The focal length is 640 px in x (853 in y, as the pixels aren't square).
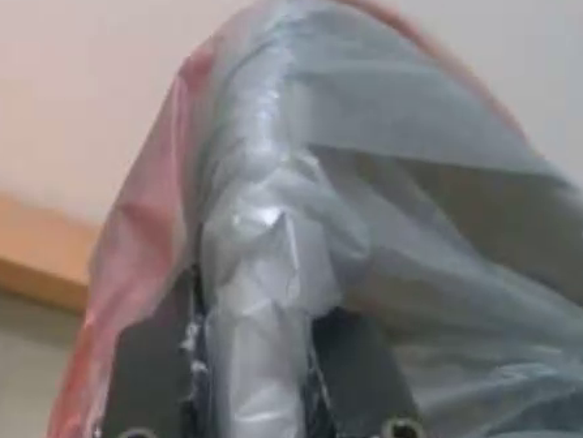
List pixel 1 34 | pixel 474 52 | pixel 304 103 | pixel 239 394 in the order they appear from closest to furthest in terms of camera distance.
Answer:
pixel 239 394 → pixel 304 103 → pixel 1 34 → pixel 474 52

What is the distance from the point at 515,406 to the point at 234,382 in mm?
84

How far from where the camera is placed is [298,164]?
13.3cm

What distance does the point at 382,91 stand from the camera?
0.15 m

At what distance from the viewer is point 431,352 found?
0.16 meters

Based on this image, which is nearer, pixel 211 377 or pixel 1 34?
pixel 211 377

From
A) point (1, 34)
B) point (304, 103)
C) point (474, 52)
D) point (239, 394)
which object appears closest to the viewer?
point (239, 394)

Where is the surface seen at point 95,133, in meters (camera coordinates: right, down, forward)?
(-0.212, -0.069, 0.668)

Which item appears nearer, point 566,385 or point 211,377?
point 211,377

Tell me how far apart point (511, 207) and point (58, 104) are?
578 mm

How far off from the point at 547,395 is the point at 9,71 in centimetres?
59.7

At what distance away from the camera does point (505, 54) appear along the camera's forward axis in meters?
0.87

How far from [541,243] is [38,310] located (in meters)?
0.28

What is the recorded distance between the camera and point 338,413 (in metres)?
0.10

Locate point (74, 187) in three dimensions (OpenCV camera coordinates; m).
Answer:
(-0.235, -0.026, 0.663)

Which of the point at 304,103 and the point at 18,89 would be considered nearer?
the point at 304,103

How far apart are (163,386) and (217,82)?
5.9cm

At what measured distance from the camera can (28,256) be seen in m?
0.36

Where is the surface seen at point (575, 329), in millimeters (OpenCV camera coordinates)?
(69, 21, 168)

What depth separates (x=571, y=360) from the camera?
0.17m

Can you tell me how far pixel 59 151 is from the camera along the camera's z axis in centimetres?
65.2

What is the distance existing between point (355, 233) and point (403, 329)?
0.096 ft

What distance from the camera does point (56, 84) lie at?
64.5 cm
